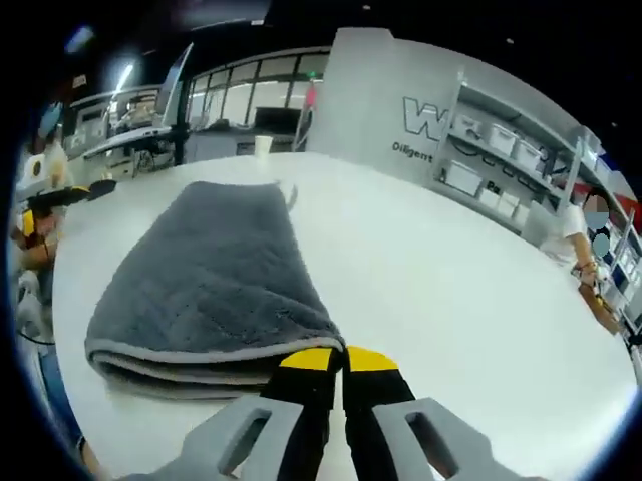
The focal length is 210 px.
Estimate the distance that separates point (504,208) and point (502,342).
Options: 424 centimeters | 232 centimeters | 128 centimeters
232 centimeters

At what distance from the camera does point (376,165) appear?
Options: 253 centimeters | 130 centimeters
253 centimeters

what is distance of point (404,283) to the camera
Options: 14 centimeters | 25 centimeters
25 centimeters

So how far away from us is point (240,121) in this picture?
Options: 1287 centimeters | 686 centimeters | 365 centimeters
365 centimeters

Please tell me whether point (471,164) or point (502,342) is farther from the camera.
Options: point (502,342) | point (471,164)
point (471,164)

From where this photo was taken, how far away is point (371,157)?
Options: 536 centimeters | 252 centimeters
252 centimeters

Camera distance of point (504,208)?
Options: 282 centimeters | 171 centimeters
171 centimeters

